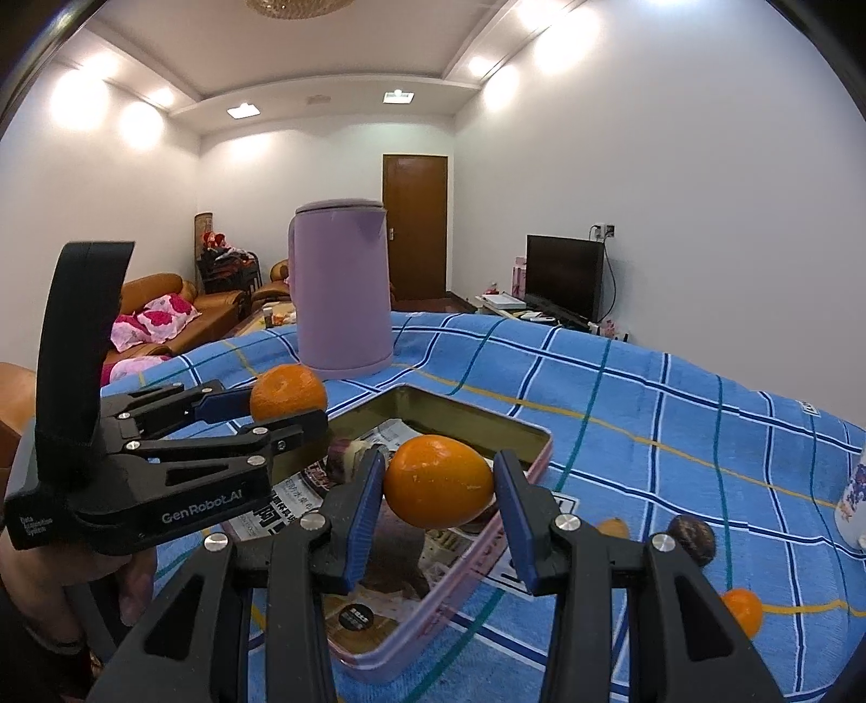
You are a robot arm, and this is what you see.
Query: To bring the small orange fruit seen at (x=437, y=479) to the dark wrinkled round fruit seen at (x=693, y=533), is the motion to the right or to the left in the image?
Result: right
Query: Which way, up or down in the image, would the lilac kettle have to slide to end up at the small orange fruit seen at (x=437, y=479)?
Result: down
Query: what's the camera-frame offset from the dark wrinkled round fruit seen at (x=693, y=533) to the lilac kettle seen at (x=338, y=245) (left/right, up/down, forward/back)? I need it in centimetres. Round it. Count right and down and forward as positive.
Result: (-28, -25, +21)
Query: If the gripper picked up the small orange fruit seen at (x=437, y=479), would it bring it closer to the camera or farther from the camera to place it at the lilac kettle?
Result: farther
Query: Hey, quick question: would the small orange fruit seen at (x=437, y=479) be too wide for the gripper if the fingers open to 8 centimeters? Yes or no?
Result: No
